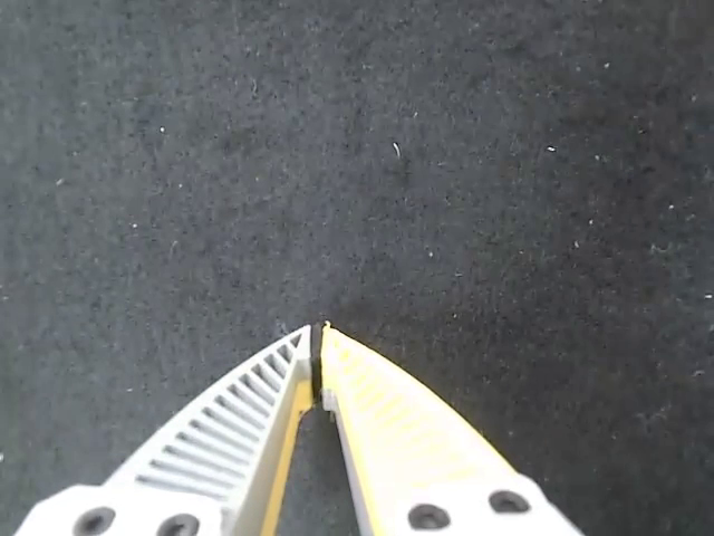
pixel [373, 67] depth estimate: 14.5 centimetres
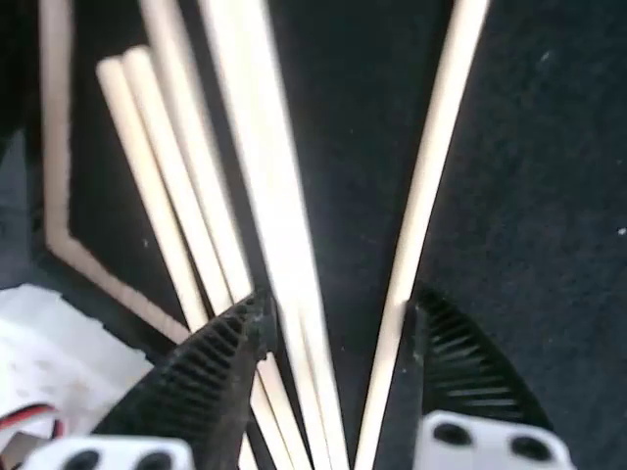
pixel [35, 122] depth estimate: 9.8 centimetres
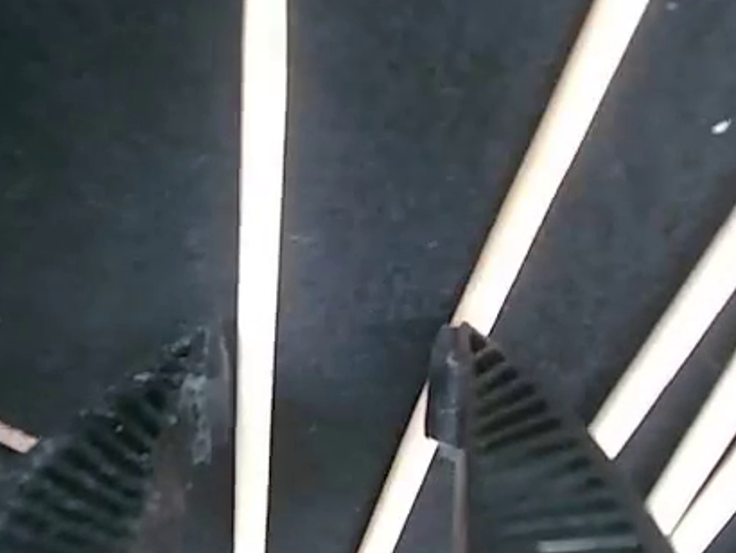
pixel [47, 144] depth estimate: 11.0 centimetres
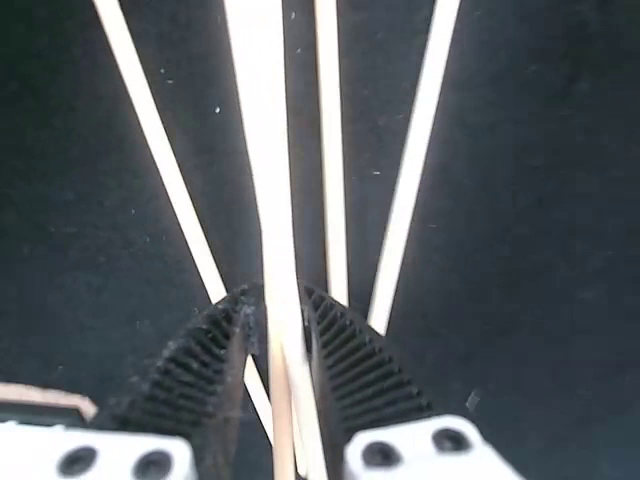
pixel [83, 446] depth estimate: 7.1 centimetres
